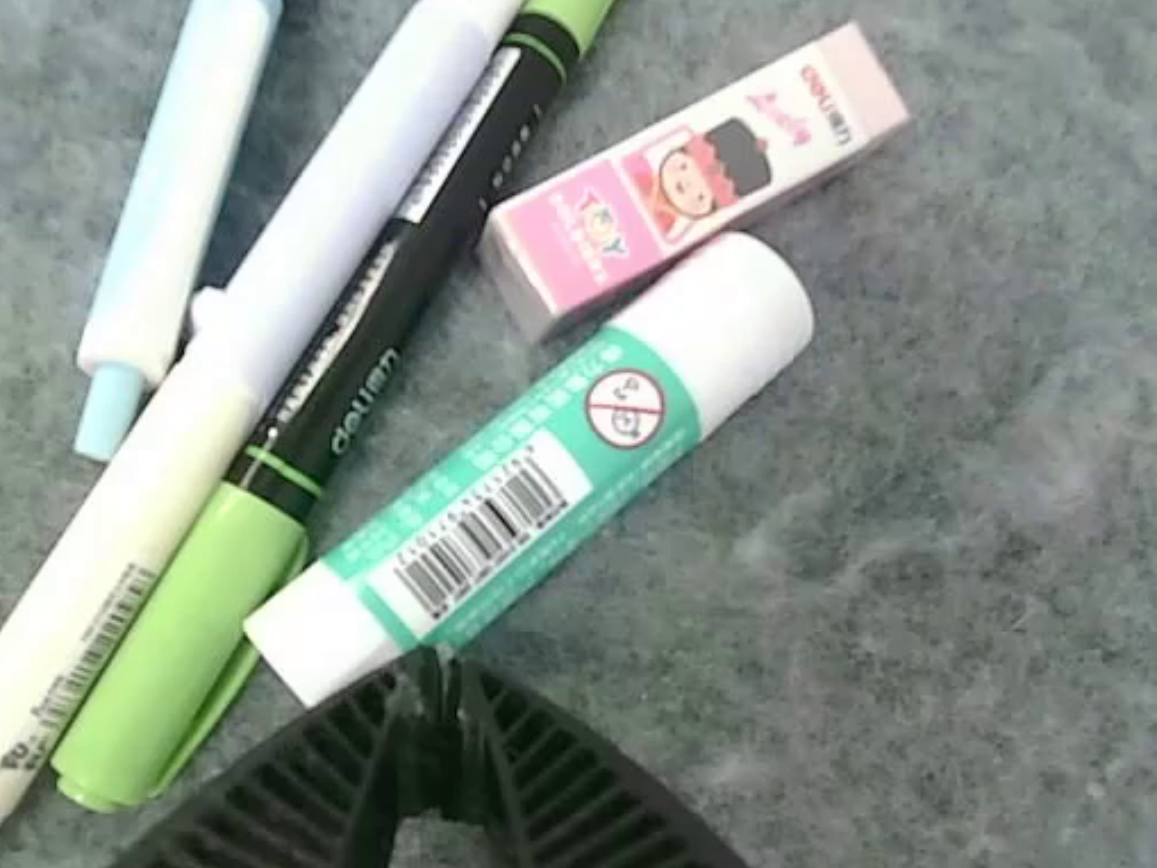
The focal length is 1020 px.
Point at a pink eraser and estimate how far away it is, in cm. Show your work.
Pixel: (580, 239)
Edge pixels: (498, 284), (889, 81)
Size in the image = sqrt((889 - 498)^2 + (284 - 81)^2) = 441 px
True size: about 6.1 cm
Depth = focal length * true size / size in the image = 1020 * 6.1 / 441 = 14.1 cm
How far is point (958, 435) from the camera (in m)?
0.15
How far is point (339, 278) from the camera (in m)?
0.13
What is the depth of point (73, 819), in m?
0.13
